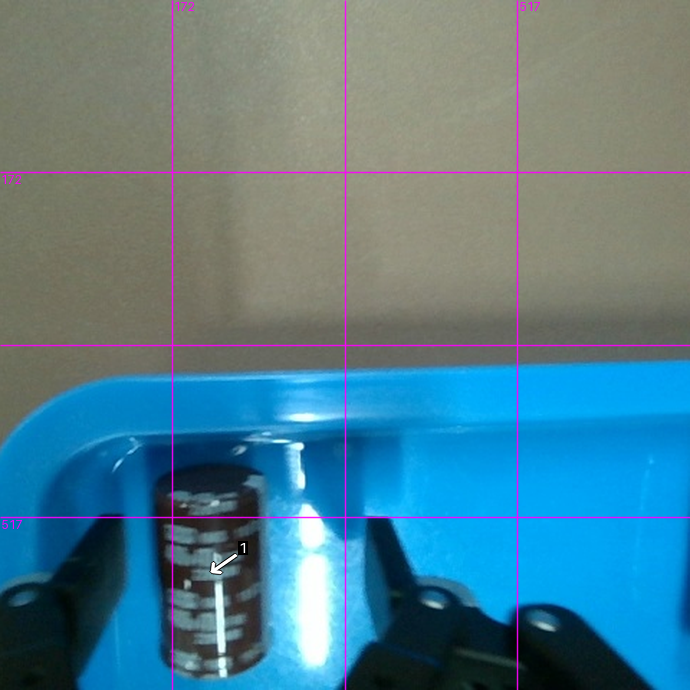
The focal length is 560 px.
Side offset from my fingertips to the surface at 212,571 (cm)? left: 0.5 cm
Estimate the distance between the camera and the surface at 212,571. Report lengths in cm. 12.9 cm
